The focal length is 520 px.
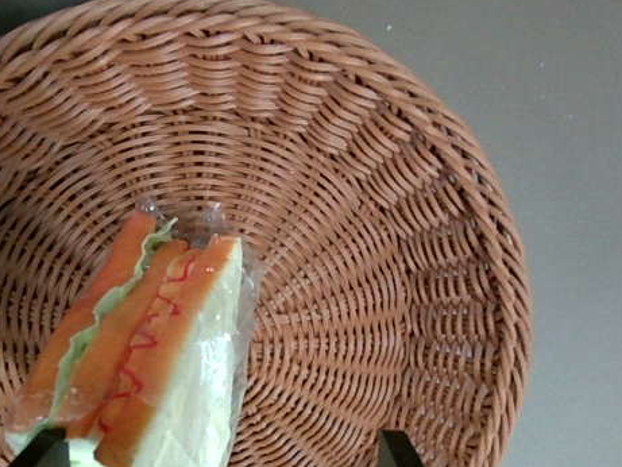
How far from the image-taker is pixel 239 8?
0.656 ft

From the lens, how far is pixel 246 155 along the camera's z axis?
0.811 feet

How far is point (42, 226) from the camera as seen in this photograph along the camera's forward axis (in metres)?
0.23

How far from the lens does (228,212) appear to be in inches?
9.60

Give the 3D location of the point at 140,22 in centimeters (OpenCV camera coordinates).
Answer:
(-6.1, -7.6, 18.9)

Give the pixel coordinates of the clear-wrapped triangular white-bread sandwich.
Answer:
(135, 366)

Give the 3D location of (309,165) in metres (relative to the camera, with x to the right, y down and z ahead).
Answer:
(-0.001, -0.032, 0.255)

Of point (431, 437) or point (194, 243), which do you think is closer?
point (194, 243)

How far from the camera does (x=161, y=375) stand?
0.509 feet

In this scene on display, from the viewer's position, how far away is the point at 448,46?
28.1cm

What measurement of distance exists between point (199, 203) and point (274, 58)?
71mm

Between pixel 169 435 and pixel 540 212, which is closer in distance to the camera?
pixel 169 435

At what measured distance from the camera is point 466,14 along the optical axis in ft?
0.93

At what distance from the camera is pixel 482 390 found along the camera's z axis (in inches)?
9.79

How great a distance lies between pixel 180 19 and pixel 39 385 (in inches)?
5.33

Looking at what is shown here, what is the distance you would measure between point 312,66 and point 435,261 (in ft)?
0.36

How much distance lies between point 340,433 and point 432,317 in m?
0.08

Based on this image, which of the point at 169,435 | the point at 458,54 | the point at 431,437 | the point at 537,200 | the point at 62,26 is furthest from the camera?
the point at 537,200
